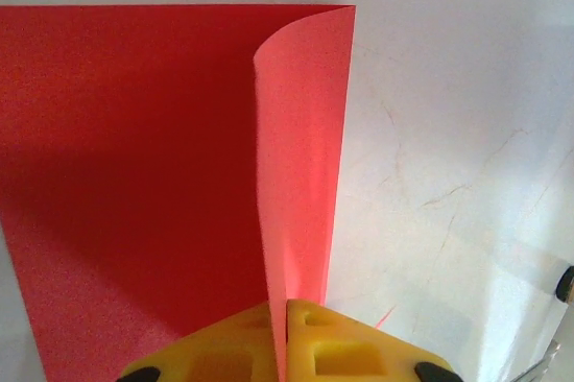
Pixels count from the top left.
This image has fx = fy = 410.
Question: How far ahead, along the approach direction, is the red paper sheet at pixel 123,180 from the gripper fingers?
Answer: 16 millimeters

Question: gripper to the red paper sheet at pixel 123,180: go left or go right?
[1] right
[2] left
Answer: 2

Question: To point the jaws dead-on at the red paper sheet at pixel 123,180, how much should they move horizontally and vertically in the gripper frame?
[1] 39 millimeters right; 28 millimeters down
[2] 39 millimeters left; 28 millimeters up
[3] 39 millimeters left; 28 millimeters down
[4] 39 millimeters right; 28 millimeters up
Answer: 2

